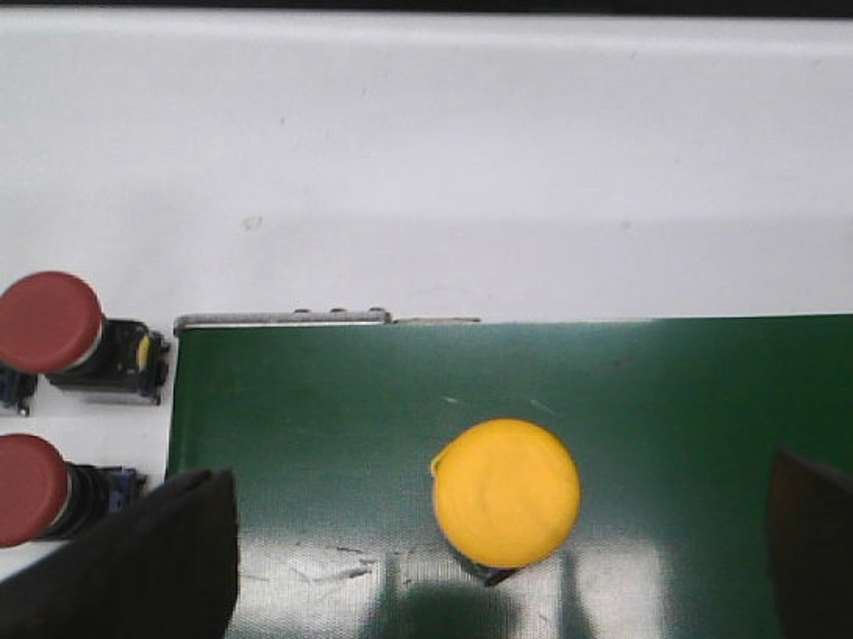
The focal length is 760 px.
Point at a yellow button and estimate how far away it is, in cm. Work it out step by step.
Pixel: (505, 477)
Edge pixels: (501, 419), (513, 567)
Span in pixels = sqrt((513 - 501)^2 + (567 - 419)^2) = 148 px
True span ≈ 3.8 cm
Distance from the camera = focal length * true span / span in pixels = 760 * 3.8 / 148 = 19.5 cm
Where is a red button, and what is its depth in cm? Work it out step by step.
Pixel: (50, 311)
Edge pixels: (51, 272), (51, 372)
Span in pixels = 372 - 272 = 100 px
True span ≈ 3.6 cm
Distance from the camera = focal length * true span / span in pixels = 760 * 3.6 / 100 = 27.4 cm
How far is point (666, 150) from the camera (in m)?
0.381
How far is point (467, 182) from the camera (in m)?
0.373
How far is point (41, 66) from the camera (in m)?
0.386
